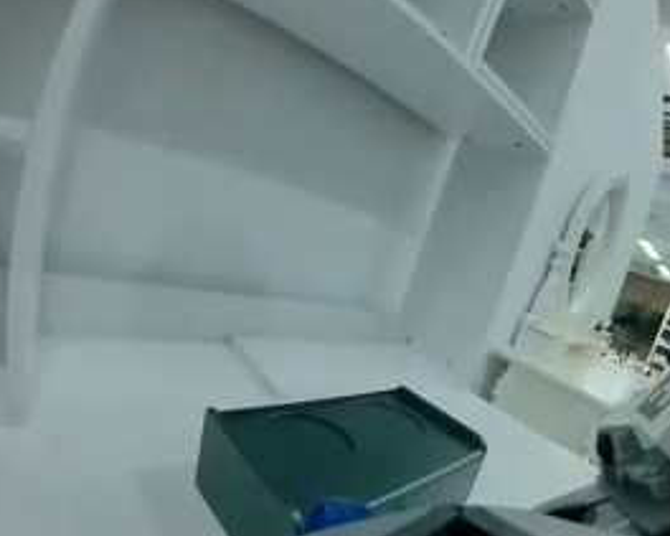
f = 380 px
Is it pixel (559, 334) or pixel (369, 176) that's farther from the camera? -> Pixel (559, 334)
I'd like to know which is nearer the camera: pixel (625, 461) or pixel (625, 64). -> Pixel (625, 461)
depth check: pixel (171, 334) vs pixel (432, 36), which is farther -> Pixel (171, 334)
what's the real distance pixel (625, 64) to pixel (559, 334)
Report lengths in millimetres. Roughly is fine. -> 1116 millimetres
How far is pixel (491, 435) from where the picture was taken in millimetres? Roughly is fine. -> 545 millimetres
